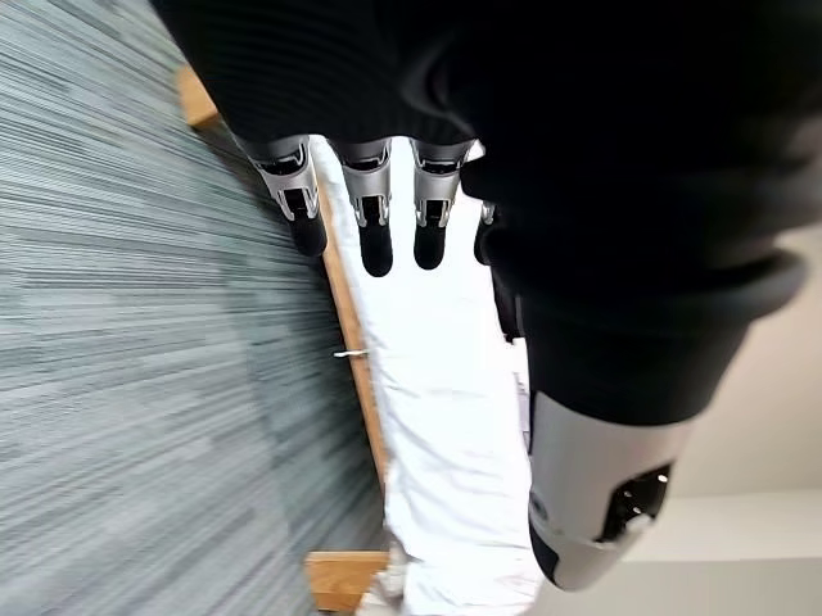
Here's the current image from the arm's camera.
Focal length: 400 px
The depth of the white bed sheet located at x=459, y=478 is 81.2 centimetres.
